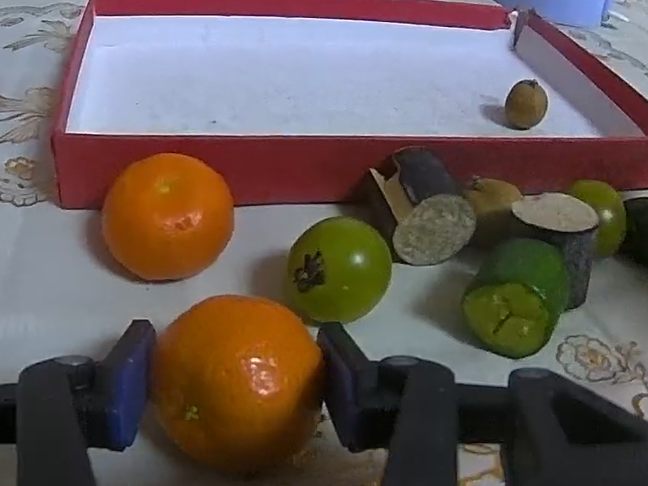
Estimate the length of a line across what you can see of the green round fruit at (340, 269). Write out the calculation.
True size ≈ 3.4 cm
Edge pixels: (286, 269), (391, 269)
Apparent size = 391 − 286 = 105 px
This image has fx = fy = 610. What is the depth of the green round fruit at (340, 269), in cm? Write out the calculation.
Depth = focal length × true size / apparent size = 610 × 3.4 / 105 = 19.8 cm
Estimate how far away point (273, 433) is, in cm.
12.1
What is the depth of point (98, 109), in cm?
30.7
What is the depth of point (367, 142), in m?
0.232
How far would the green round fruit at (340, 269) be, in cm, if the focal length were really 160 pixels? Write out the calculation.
Depth = focal length × true size / apparent size = 160 × 3.4 / 105 = 5.2 cm
